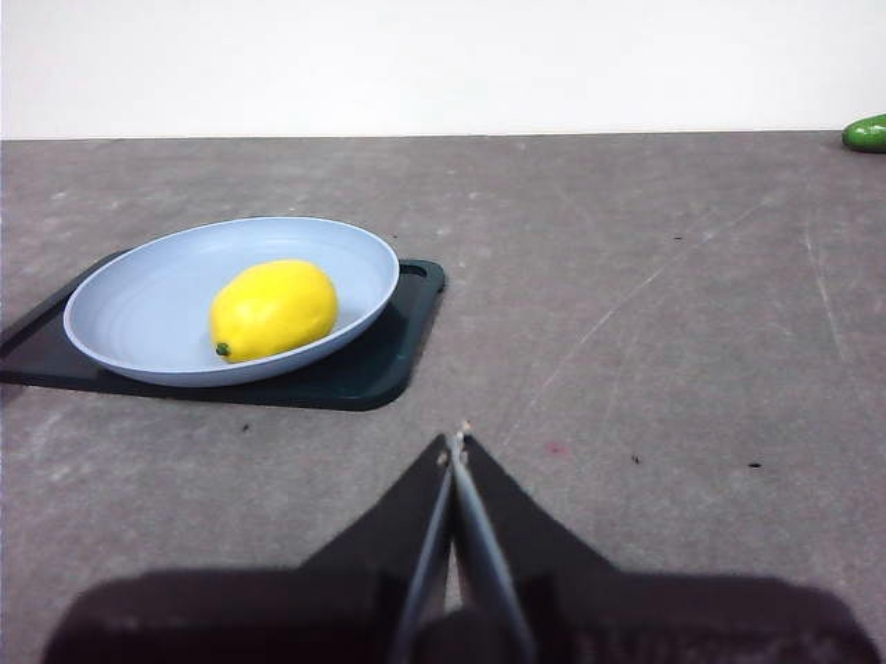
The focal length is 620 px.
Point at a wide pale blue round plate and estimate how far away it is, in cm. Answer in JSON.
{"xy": [136, 317], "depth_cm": 39.5}
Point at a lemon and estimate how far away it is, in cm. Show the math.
Position in the image: (278, 305)
Endpoints: (210, 325), (334, 289)
Span in the image = sqrt((334 - 210)**2 + (325 - 289)**2) = 129 px
Physical span ~ 6.8 cm
Depth = focal length * physical span / span in the image = 620 * 6.8 / 129 = 32.7 cm
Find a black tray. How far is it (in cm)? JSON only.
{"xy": [364, 374], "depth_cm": 34.7}
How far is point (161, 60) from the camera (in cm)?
73.8
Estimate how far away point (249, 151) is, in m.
0.732
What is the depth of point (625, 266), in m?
0.446
